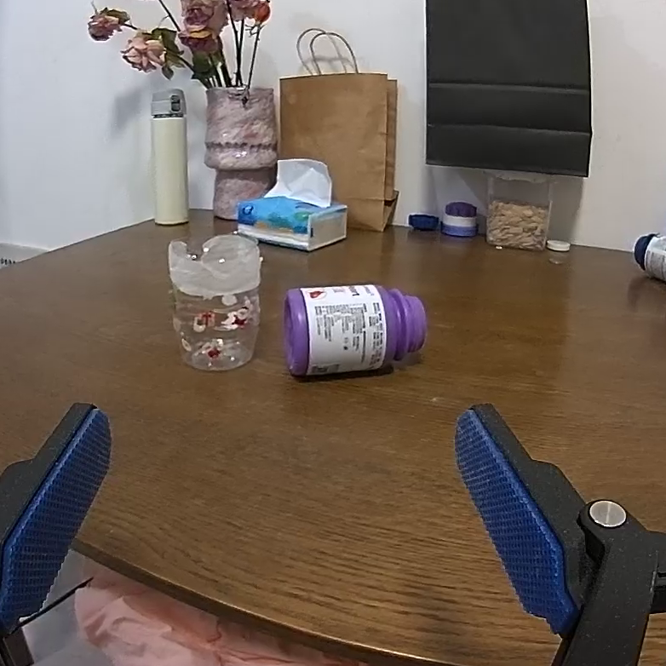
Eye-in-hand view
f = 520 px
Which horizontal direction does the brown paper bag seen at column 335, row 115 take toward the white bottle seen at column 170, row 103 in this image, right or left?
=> left
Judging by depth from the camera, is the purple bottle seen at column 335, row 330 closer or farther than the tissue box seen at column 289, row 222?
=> closer
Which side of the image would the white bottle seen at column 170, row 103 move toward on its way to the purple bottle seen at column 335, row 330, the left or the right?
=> right
